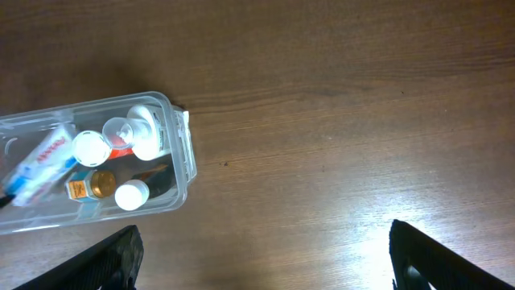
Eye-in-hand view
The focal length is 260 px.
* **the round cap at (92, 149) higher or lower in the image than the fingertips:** higher
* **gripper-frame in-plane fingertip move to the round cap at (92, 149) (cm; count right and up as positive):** (-15.5, -3.5)
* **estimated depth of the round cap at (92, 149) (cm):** 24.5
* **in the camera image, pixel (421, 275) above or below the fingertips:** below
